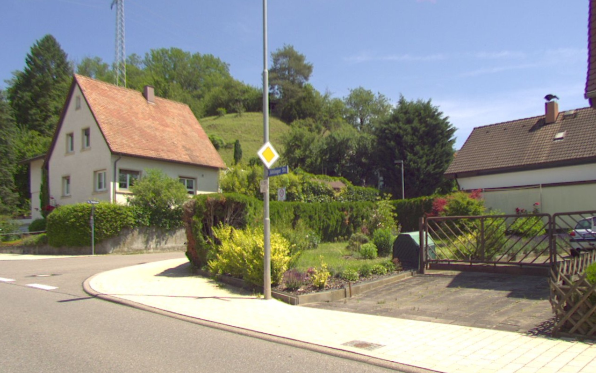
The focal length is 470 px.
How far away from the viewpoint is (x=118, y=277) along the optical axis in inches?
556

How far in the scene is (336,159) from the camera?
45.6m

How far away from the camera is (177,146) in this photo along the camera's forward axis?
3330 cm

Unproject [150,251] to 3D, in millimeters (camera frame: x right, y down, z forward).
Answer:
(-8562, 3699, 27449)

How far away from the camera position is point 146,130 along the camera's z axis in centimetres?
3247

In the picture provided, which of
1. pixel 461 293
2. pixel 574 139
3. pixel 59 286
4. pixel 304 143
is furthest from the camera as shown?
pixel 304 143

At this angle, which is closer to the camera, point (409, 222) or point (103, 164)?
point (409, 222)

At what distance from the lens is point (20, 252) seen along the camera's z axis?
2664 centimetres

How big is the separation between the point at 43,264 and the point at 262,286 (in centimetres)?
1566

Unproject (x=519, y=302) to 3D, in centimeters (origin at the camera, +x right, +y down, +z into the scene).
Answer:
(384, 195, 784)

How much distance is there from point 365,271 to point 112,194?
21072 millimetres

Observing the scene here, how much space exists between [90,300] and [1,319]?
206 centimetres

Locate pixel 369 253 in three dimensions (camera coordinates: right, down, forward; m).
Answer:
(2.20, 1.99, 14.13)

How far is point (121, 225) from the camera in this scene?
26269mm

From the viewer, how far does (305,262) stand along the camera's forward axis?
43.5 ft

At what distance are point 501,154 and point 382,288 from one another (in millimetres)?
21162

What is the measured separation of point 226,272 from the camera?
40.2ft

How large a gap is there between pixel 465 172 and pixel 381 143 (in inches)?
606

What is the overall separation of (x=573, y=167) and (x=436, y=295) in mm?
20111

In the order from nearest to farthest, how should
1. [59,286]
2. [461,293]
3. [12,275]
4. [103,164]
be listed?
[461,293]
[59,286]
[12,275]
[103,164]

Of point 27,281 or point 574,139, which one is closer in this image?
point 27,281

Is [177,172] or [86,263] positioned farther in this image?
[177,172]

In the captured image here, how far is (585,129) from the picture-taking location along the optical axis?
26486mm
